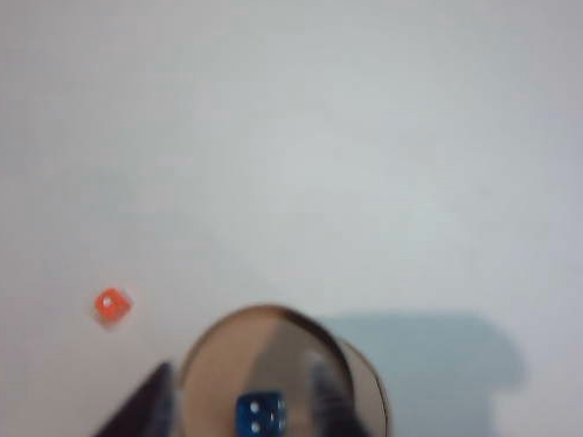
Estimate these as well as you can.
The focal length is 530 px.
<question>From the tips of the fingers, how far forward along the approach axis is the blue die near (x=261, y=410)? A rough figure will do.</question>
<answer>1 inch</answer>
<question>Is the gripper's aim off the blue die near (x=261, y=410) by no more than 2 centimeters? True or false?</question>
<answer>False</answer>
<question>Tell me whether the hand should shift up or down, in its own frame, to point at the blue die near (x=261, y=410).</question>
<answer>Down</answer>
